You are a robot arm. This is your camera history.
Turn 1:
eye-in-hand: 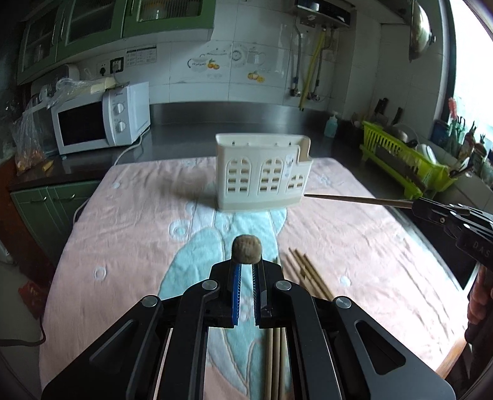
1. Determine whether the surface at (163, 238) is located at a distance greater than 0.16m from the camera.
Yep
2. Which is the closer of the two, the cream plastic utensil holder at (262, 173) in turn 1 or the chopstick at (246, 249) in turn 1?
The chopstick
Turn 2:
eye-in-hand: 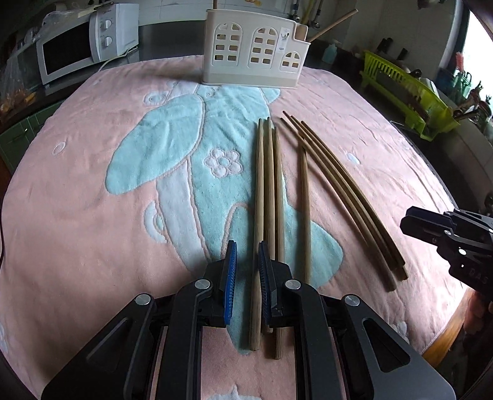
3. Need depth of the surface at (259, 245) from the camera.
0.118m
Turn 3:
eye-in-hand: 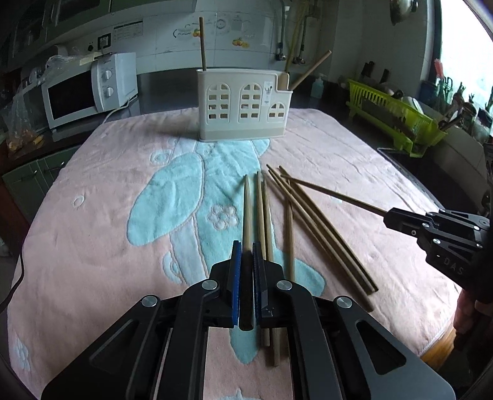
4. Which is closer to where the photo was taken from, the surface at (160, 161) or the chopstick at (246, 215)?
The chopstick at (246, 215)
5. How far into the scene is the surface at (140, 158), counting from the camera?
0.315m
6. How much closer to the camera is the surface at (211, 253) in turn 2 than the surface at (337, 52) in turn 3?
0.693m
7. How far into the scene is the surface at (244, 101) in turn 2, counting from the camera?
0.268m
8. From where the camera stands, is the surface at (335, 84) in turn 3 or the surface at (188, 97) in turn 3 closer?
The surface at (188, 97) in turn 3
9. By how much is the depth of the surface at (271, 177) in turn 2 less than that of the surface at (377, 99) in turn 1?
0.723m
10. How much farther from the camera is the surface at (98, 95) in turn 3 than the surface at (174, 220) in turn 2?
0.377m
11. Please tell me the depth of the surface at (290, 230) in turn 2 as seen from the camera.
0.154m
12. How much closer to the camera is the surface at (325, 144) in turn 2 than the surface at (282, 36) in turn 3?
0.585m
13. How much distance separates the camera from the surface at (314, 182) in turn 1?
0.530m
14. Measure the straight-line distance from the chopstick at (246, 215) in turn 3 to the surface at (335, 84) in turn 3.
1.131m
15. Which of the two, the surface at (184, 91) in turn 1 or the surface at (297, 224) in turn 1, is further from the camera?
The surface at (184, 91) in turn 1
